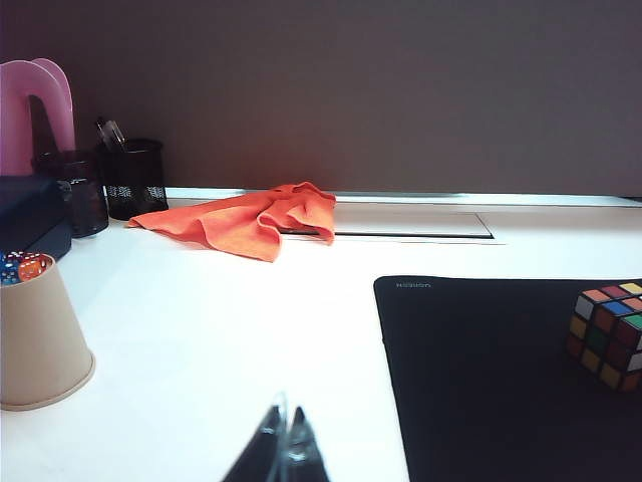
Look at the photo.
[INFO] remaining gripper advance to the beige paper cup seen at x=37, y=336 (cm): 18.3
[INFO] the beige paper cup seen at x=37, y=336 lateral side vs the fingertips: left
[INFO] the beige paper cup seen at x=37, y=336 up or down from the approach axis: down
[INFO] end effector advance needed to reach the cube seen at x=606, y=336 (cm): 20.5
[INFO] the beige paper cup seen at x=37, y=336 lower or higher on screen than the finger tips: higher
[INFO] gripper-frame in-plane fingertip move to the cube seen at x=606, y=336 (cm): right by 21.6, down by 15.1
